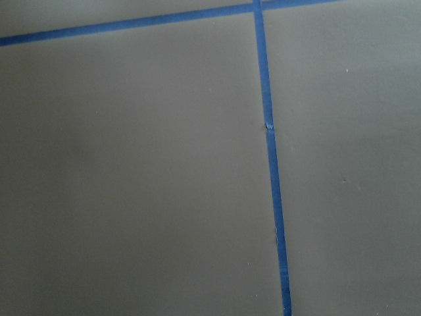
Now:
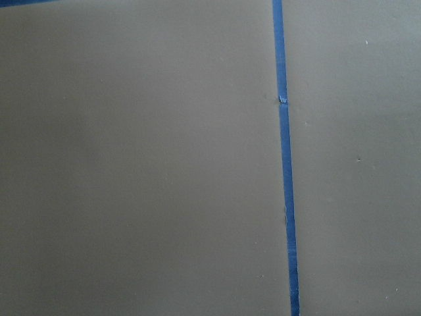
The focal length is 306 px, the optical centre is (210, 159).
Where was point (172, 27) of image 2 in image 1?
[162, 61]
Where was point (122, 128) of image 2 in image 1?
[117, 157]
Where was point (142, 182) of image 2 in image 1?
[137, 208]
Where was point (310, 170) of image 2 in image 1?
[298, 192]
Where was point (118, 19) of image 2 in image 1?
[110, 54]
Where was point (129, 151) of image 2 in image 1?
[124, 179]
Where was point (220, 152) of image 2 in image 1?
[211, 177]
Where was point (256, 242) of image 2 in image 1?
[248, 263]
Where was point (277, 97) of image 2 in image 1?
[264, 124]
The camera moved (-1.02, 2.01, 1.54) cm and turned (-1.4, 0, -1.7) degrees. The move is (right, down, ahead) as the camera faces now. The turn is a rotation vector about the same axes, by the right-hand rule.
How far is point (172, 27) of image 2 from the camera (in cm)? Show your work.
Same point in image 1: (162, 61)
Lens distortion: small
Corrected for the turn = (162, 61) rotated by (1.4, 0, 1.7) degrees = (165, 51)
Disparity in y = 51 - 27 = 24 px
Pixels from centre = 51 - 159 = -108 px
Depth = (focal length * move down - pixels from centre * move ahead) / disparity = (306 * 2.01 - (-108) * 1.54) / 24 = (615.06 - (-166.32)) / 24 = 781.38 / 24 = 32.6 cm
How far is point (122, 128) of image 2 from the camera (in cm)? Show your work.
Same point in image 1: (117, 157)
Lens distortion: small
Corrected for the turn = (117, 157) rotated by (1.4, 0, 1.7) degrees = (117, 147)
Disparity in y = 147 - 128 = 19 px
Pixels from centre = 147 - 159 = -12 px
Depth = (focal length * move down - pixels from centre * move ahead) / disparity = (306 * 2.01 - (-12) * 1.54) / 19 = (615.06 - (-18.48)) / 19 = 633.54 / 19 = 33.3 cm
